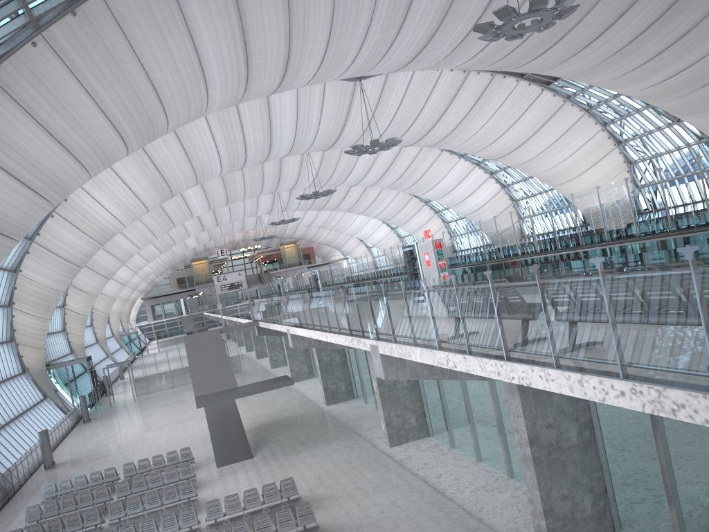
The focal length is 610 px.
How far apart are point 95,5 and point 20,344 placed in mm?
27689

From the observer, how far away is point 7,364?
37630 mm

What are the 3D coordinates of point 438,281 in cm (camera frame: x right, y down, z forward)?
(116, 21, 847)

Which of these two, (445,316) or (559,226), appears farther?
(559,226)

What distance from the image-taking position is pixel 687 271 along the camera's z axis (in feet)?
14.2

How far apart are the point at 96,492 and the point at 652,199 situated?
19498 millimetres

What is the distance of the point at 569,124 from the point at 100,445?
4093 cm

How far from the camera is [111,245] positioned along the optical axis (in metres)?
57.9

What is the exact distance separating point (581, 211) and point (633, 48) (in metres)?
23.7

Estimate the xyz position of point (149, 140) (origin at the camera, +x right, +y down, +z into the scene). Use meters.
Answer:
(-9.73, -5.95, 29.09)

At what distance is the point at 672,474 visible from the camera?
435 inches

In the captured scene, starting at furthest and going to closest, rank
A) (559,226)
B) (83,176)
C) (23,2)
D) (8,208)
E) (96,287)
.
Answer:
(96,287)
(83,176)
(8,208)
(23,2)
(559,226)

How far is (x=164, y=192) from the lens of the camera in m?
44.3

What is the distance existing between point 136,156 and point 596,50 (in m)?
28.3

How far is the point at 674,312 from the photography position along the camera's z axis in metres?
4.52

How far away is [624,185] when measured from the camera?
1342cm

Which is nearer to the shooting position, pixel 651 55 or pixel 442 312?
pixel 442 312

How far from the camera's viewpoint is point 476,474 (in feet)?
58.6

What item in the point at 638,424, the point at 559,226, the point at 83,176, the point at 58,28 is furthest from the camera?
the point at 83,176

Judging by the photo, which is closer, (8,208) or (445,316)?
(445,316)

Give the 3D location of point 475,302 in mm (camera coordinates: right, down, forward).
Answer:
(1482, 446, 7534)

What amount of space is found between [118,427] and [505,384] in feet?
101

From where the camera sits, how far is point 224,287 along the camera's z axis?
30.6m
